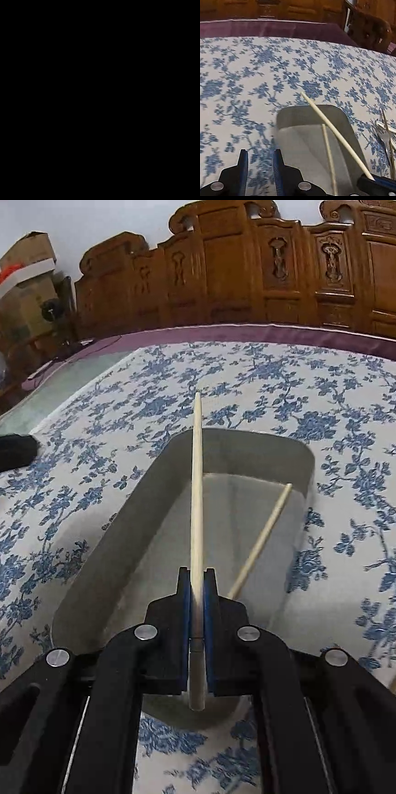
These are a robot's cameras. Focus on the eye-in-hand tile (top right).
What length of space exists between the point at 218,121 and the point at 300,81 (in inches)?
8.55

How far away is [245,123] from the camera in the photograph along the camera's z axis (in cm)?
28.6

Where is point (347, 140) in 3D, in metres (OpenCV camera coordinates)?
(0.084, 0.066, 0.259)

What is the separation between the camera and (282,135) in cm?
28.2

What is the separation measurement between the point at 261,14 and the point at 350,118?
101.4cm

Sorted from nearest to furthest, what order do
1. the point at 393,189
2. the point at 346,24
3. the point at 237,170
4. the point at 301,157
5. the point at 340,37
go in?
the point at 237,170, the point at 393,189, the point at 301,157, the point at 340,37, the point at 346,24

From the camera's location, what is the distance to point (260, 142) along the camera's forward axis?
26.5cm

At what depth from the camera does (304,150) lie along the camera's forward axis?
27.0cm

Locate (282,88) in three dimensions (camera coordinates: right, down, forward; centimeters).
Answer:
(-3.4, -2.1, 37.5)

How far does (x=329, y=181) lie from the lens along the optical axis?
23.8 centimetres

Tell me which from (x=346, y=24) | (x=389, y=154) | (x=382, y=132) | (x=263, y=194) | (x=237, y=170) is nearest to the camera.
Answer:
(x=237, y=170)

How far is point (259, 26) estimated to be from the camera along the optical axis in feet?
3.063

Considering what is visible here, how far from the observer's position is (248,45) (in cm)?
50.0

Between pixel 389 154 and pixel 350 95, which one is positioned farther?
pixel 350 95

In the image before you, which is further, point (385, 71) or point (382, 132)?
point (385, 71)

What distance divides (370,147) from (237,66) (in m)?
0.369

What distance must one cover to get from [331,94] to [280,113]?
17.9 cm

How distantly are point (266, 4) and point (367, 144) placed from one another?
3.601 feet

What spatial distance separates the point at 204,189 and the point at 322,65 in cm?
45.9

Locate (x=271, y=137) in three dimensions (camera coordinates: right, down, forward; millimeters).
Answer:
(-44, 67, 277)

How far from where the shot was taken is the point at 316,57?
51.8 centimetres

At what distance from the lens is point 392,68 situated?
621mm

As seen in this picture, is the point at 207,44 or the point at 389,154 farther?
the point at 207,44
